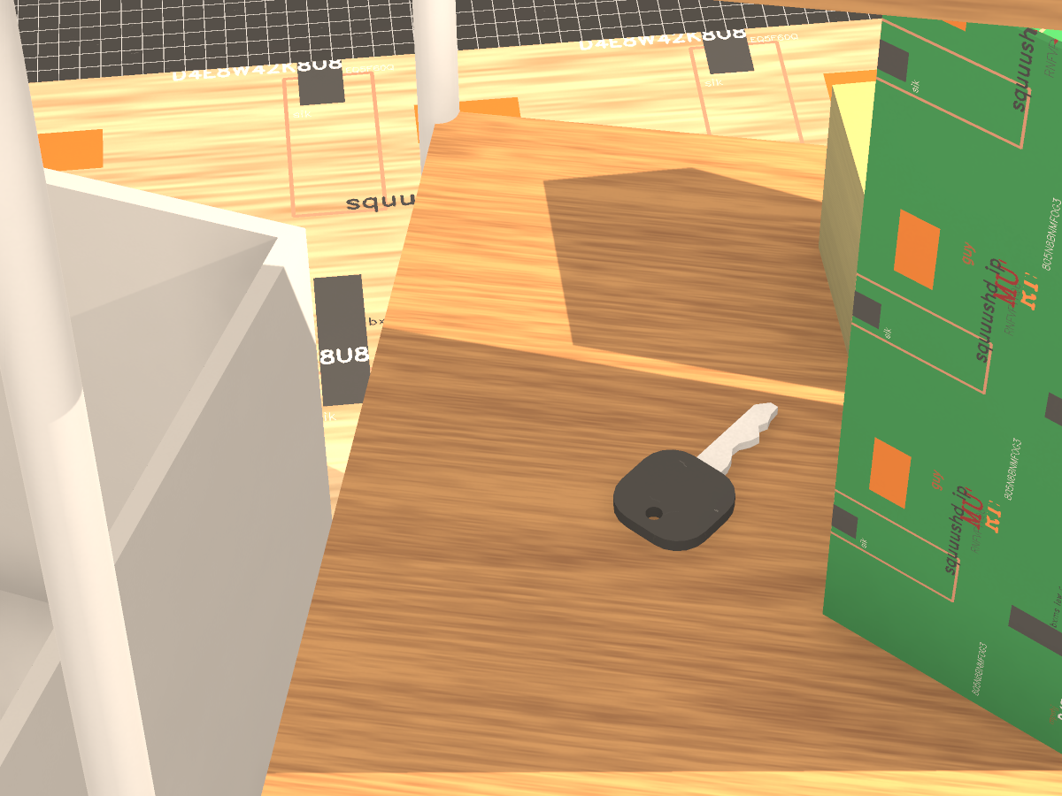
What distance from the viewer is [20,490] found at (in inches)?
40.29

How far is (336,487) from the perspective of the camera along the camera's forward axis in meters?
1.109

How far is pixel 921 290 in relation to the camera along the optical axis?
1.868 feet

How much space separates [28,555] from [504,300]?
37.6 cm

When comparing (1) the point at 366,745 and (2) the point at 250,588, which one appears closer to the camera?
(1) the point at 366,745

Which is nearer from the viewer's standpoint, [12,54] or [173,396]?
[12,54]

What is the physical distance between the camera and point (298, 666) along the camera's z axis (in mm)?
650

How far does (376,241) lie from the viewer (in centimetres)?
120.1

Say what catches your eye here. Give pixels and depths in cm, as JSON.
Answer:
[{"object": "key", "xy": [687, 487], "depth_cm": 68.0}]

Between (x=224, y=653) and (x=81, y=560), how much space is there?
18.36 inches

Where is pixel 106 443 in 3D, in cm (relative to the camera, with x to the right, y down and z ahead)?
(-14.4, 1.5, 98.7)

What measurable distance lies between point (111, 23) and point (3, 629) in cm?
145.7

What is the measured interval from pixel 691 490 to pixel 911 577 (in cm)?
7.0

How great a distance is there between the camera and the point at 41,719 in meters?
0.771

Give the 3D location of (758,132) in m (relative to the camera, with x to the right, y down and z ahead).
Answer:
(0.097, -0.113, 1.245)

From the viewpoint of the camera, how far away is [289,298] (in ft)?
2.917

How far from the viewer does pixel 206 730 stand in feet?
2.982
